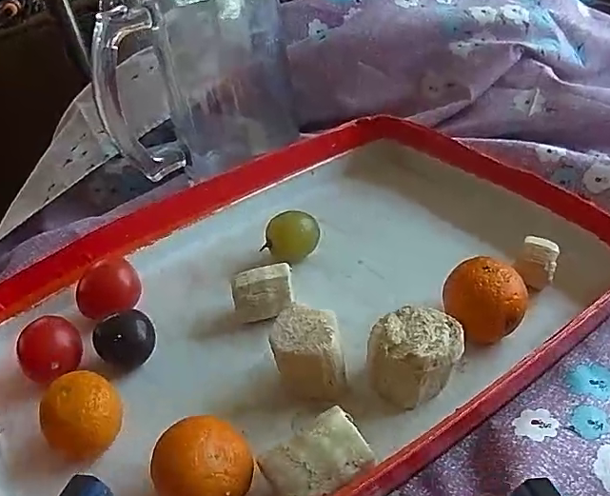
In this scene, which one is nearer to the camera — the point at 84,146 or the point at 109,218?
the point at 109,218

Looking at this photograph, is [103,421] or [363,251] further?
[363,251]

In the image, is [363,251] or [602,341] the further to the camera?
[363,251]

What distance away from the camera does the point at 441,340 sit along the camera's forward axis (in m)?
0.213

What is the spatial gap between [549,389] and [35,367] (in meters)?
0.222

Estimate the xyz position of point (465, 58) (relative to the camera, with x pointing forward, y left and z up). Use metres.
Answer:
(0.402, -0.115, 0.140)

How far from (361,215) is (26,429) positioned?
0.212 m

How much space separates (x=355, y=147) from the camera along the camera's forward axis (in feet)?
1.257

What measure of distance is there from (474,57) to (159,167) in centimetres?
23.4

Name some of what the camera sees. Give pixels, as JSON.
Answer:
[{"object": "red-rimmed white tray", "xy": [577, 299]}, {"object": "clear glass mug", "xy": [198, 58]}]

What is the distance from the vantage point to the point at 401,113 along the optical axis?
0.415m

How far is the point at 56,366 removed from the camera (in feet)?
0.796

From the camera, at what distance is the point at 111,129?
1.060 feet

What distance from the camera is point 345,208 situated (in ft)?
1.131

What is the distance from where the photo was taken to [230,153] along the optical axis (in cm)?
35.9

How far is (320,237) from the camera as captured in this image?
12.76 inches

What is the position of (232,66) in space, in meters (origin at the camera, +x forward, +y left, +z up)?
(0.329, 0.041, 0.106)

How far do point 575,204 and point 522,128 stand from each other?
12.1cm
